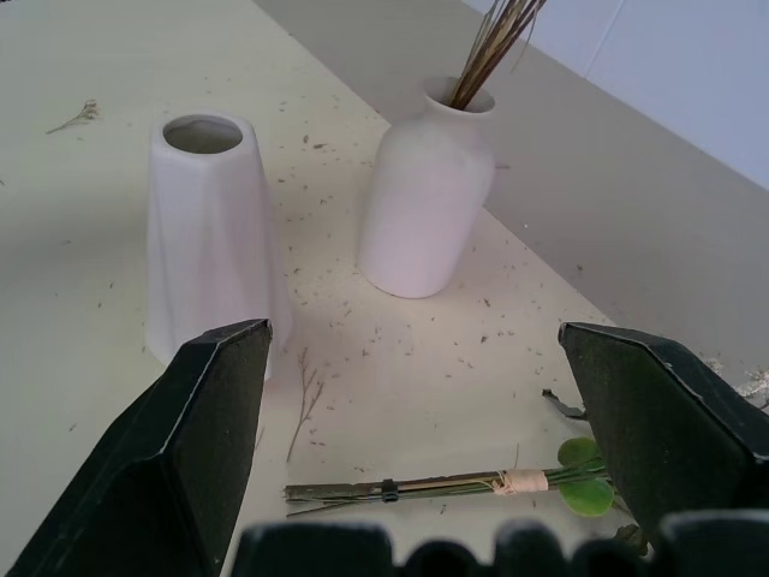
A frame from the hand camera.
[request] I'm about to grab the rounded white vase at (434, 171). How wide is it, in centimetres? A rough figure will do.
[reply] 7 centimetres
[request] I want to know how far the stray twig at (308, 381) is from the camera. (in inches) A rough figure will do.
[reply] 11 inches
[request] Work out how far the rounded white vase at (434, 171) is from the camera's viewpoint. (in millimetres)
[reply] 270 millimetres
